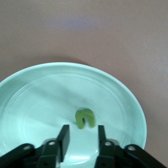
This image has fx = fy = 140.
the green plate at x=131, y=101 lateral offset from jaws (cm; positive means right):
+5.4
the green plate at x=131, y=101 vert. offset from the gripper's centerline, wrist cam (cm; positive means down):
-4.1
